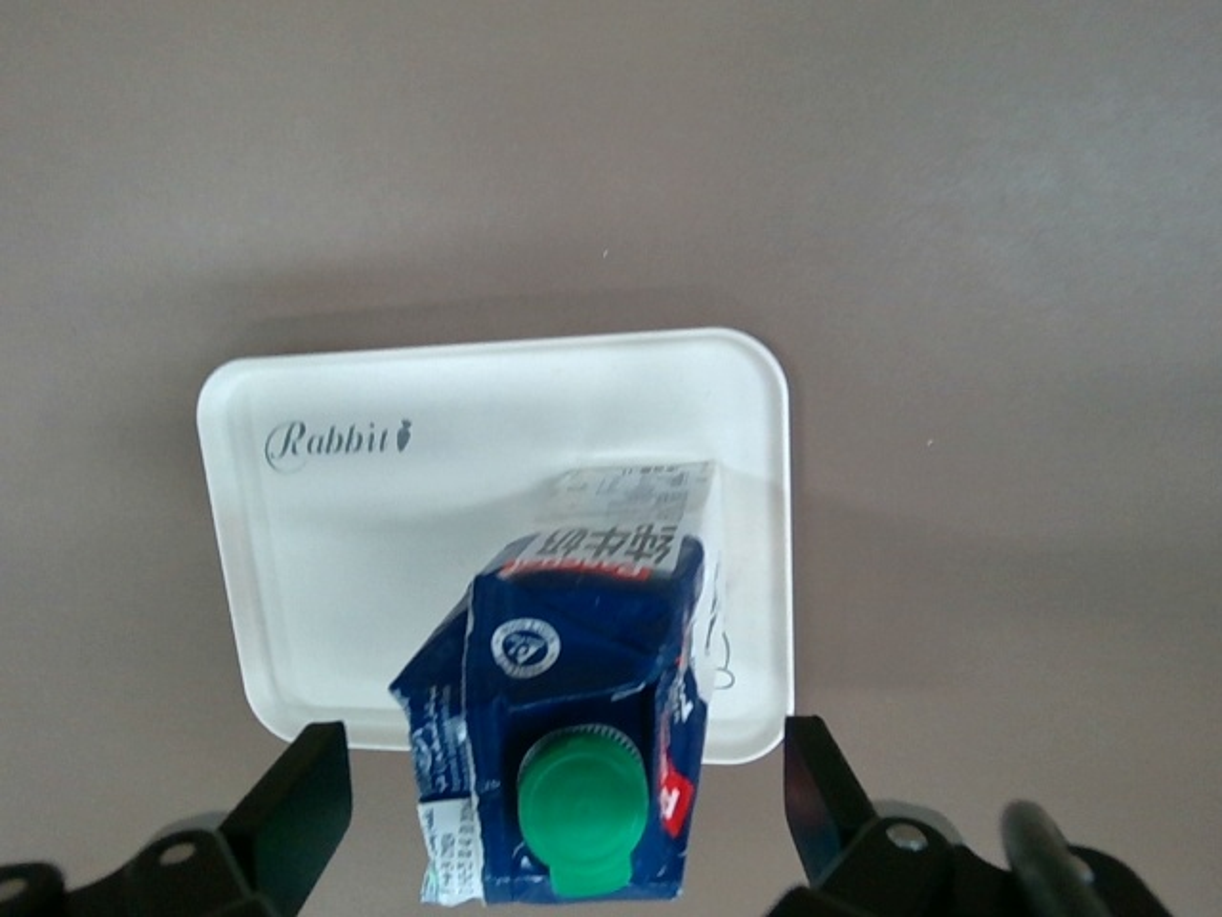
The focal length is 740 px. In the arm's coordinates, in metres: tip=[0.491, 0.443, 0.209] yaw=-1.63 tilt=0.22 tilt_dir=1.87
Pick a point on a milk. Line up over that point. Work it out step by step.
Milk: pixel (575, 726)
Spot straight below the gripper: (581, 699)
Error right in the image ≈ -0.002 m
Error up in the image ≈ -0.007 m
Image right, in the arm's axes = (cos(yaw), sin(yaw)) = (cos(-1.63), sin(-1.63)) = (-0.059, -0.998)
Image up, in the arm's axes = (-sin(yaw), cos(yaw)) = (0.998, -0.059)
Move = error right * image right + error up * image up = -0.002 * (-0.059, -0.998) + (-0.007) * (0.998, -0.059) = (-0.007, 0.002) m
Goal = tip + move = (0.491, 0.443) + (-0.007, 0.002) = (0.484, 0.445) m
Distance to move = sqrt((-0.007)^2 + 0.002^2) = 0.007 m
Already lined up (within 0.02 m)? 0.007 < 0.02, so yes
